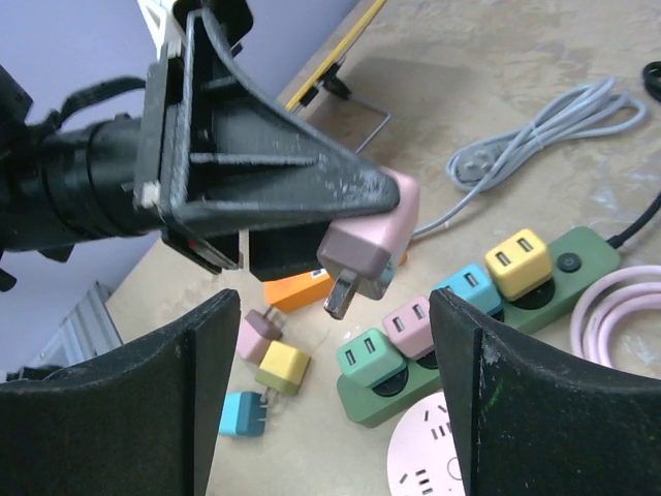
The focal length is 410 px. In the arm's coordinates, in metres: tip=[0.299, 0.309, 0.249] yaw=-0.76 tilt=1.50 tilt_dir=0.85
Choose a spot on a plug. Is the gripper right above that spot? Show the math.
Plug: pixel (371, 234)
Where the gripper would land: (345, 306)
Offset right in the picture ≈ 0.018 m
Offset up in the picture ≈ 0.019 m
Picture right, in the arm's axes = (cos(yaw), sin(yaw)) = (cos(-0.76), sin(-0.76)) = (0.725, -0.689)
Picture up, in the arm's axes = (-sin(yaw), cos(yaw)) = (0.689, 0.725)
Move = offset right × picture right + offset up × picture up = 0.018 × (0.725, -0.689) + 0.019 × (0.689, 0.725) = (0.026, 0.001) m
New position = tip + move = (0.299, 0.309) + (0.026, 0.001) = (0.325, 0.310) m
Length of the move = √(0.026² + 0.001²) = 0.026 m
Lined up (within 0.02 m)? 0.026 ≥ 0.02, so no
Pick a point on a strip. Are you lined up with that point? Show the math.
Strip: pixel (599, 248)
Where the gripper would land: (345, 306)
Offset right in the picture ≈ 0.121 m
Offset up in the picture ≈ 0.104 m
Picture right, in the arm's axes = (cos(yaw), sin(yaw)) = (cos(-0.76), sin(-0.76)) = (0.725, -0.689)
Picture up, in the arm's axes = (-sin(yaw), cos(yaw)) = (0.689, 0.725)
Move = offset right × picture right + offset up × picture up = 0.121 × (0.725, -0.689) + 0.104 × (0.689, 0.725) = (0.159, -0.008) m
New position = tip + move = (0.299, 0.309) + (0.159, -0.008) = (0.458, 0.301) m
Length of the move = √(0.159² + (-0.008)²) = 0.159 m
Lined up (within 0.02 m)? 0.159 ≥ 0.02, so no
